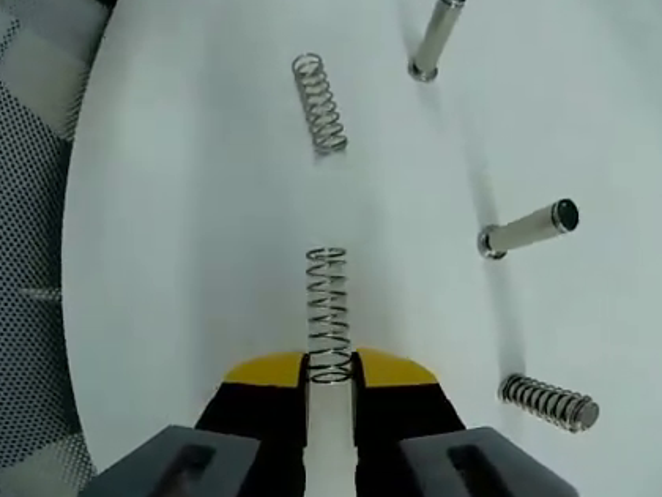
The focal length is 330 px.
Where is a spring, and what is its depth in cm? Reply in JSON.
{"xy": [325, 292], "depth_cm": 14.0}
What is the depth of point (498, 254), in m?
0.140
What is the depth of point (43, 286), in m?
0.171
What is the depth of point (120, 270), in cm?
14.2
